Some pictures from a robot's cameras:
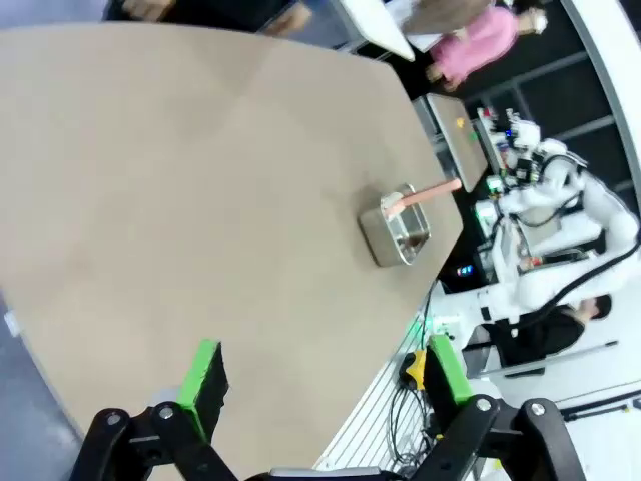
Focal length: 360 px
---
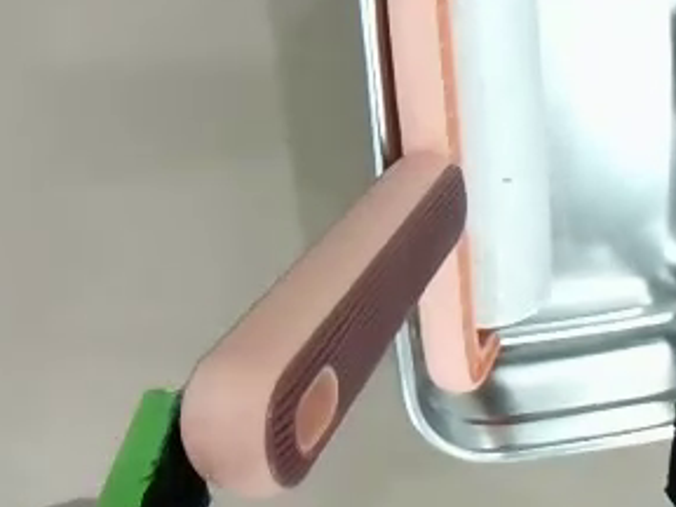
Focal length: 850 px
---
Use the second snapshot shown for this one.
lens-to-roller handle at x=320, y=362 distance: 5.6 inches.
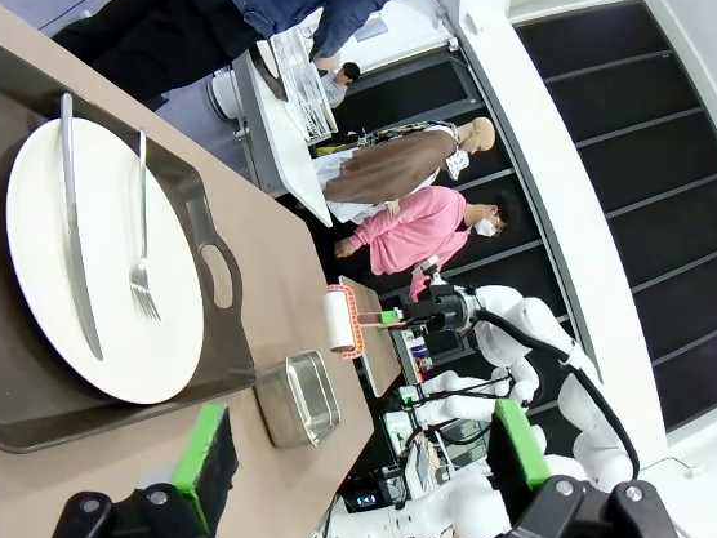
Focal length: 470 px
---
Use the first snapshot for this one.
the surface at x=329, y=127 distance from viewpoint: 25.6 inches.
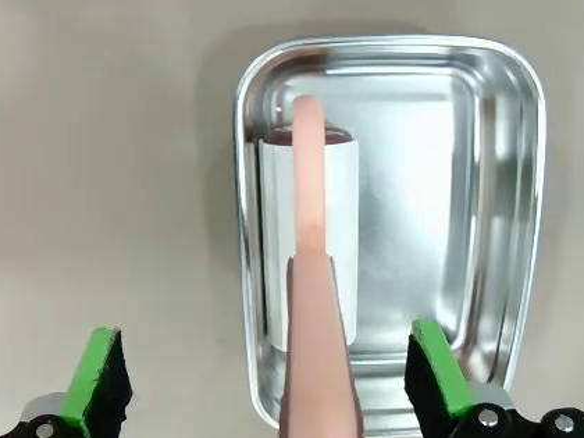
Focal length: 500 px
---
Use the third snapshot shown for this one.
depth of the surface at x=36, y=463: 8.8 inches.
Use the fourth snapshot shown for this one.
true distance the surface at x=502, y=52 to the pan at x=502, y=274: 4.3 inches.
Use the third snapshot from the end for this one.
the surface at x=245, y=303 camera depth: 11.6 inches.
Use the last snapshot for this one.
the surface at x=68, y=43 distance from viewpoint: 9.4 inches.
